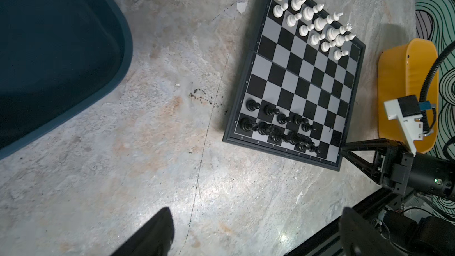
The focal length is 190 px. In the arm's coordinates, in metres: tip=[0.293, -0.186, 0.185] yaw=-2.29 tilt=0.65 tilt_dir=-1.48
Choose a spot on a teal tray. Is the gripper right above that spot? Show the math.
Teal tray: at (48, 36)
Where the gripper would land: (191, 148)
Error right in the picture: about -0.131 m
Error up in the picture: about 0.115 m
Picture right, in the arm's axes = (cos(yaw), sin(yaw)) = (cos(-2.29), sin(-2.29)) = (-0.659, -0.752)
Picture up, in the arm's axes = (-sin(yaw), cos(yaw)) = (0.752, -0.659)
Move = error right * picture right + error up * picture up = -0.131 * (-0.659, -0.752) + 0.115 * (0.752, -0.659) = (0.173, 0.023) m
Goal = tip + move = (0.293, -0.186) + (0.173, 0.023) = (0.466, -0.163) m
Distance to move = sqrt(0.173^2 + 0.023^2) = 0.175 m
Lined up (within 0.02 m)? 0.175 >= 0.02, so no
